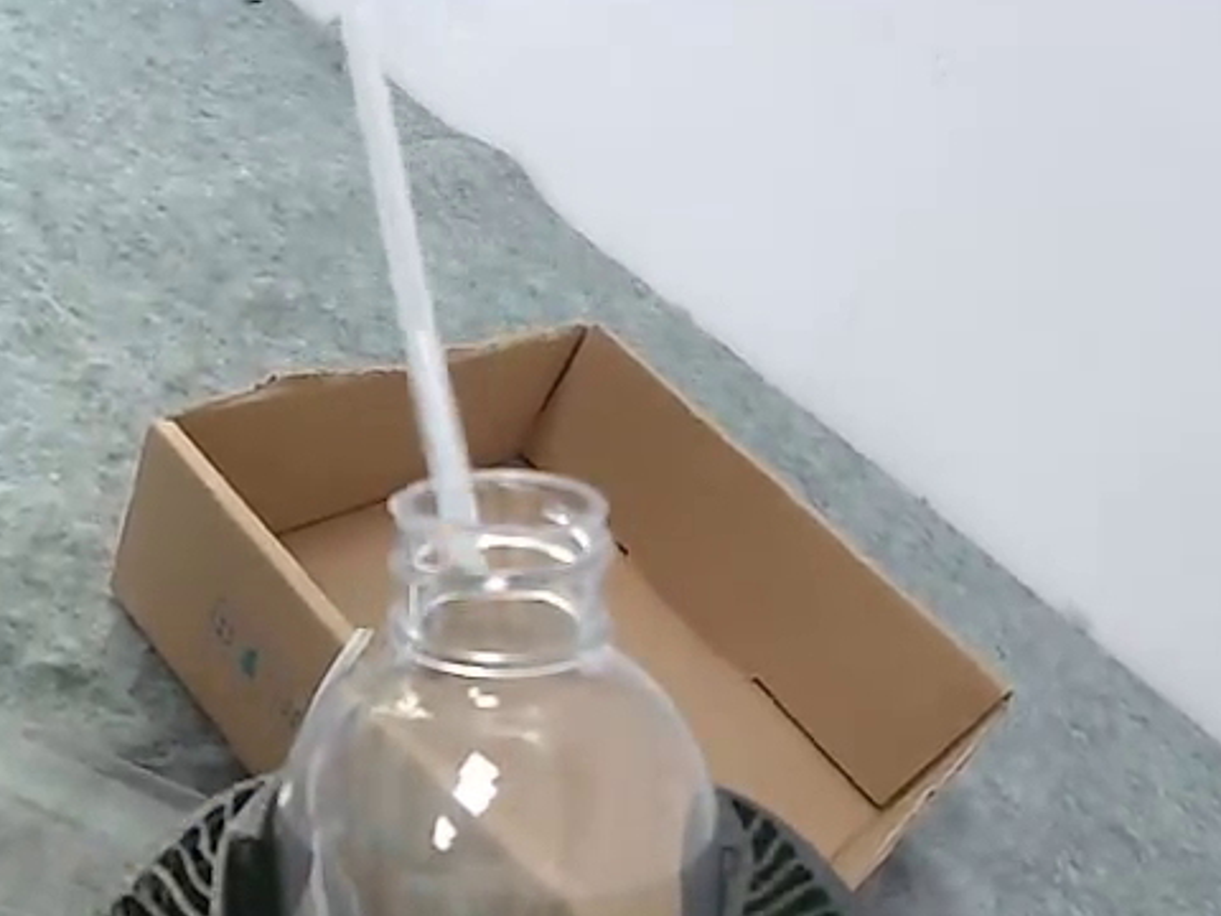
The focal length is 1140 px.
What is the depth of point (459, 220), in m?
0.459
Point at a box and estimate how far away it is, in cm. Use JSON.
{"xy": [830, 700], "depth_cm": 31.1}
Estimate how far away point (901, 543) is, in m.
0.422
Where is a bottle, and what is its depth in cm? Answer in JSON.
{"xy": [494, 823], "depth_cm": 10.9}
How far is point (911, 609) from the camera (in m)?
0.291
